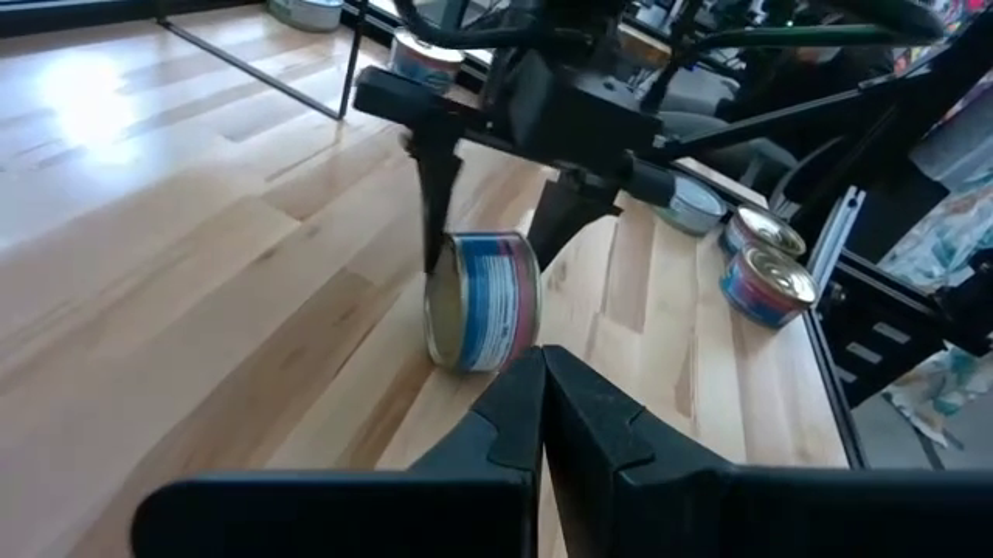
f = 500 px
**Question:** If I tell you to grab whichever is farther right in the image, which do you take, the blue-labelled can at 484,279 or the gold-lidded can at 767,284?
**Answer:** the gold-lidded can

**Question:** If this photo were converted to a disparity image with closer points shown lighter, which would be darker, the blue-labelled can at 484,279 or the gold-lidded can at 767,284?
**Answer:** the gold-lidded can

**Question:** In the camera's view, which direction should the gripper travel to get farther from the gold-lidded can at 767,284, left or right?
**Answer:** left

